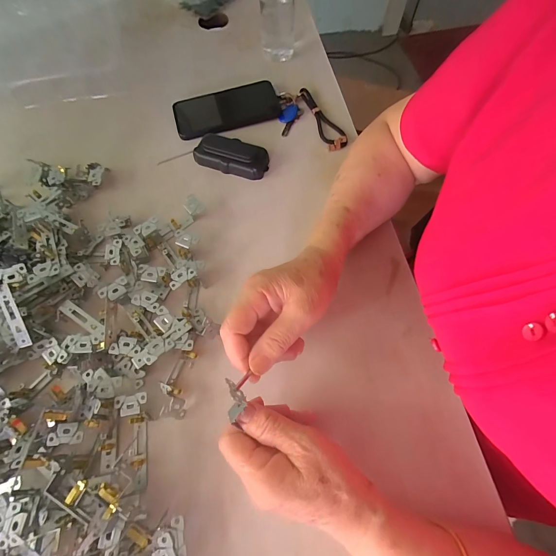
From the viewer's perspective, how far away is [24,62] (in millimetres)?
386

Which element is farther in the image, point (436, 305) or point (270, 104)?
point (270, 104)

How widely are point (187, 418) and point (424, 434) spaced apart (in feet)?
0.788

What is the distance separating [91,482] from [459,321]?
34.4 cm

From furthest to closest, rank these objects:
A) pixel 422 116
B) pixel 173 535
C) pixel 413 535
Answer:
pixel 422 116 → pixel 173 535 → pixel 413 535

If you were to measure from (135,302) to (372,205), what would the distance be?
292mm

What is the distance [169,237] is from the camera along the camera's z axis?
394mm

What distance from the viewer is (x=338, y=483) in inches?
8.63

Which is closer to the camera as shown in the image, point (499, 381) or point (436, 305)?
point (499, 381)

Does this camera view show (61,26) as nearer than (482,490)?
No

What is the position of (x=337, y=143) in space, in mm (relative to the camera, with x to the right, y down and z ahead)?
(89, -202, 443)

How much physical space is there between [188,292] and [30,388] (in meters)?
0.192

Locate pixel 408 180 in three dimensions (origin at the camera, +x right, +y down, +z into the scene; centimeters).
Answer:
(16.0, -11.9, 36.1)

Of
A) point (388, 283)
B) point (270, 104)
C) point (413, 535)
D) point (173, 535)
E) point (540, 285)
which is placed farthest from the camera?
point (270, 104)

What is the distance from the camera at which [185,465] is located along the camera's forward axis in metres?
0.296

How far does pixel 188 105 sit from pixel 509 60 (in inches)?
17.56

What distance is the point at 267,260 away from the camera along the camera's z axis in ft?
1.280

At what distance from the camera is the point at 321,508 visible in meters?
0.213

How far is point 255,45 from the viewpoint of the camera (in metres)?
0.552

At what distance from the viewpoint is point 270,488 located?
21.2 cm

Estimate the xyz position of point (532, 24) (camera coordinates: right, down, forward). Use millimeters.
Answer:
(163, -162, 189)

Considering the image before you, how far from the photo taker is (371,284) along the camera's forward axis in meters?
0.362

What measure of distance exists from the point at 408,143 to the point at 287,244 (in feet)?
0.602
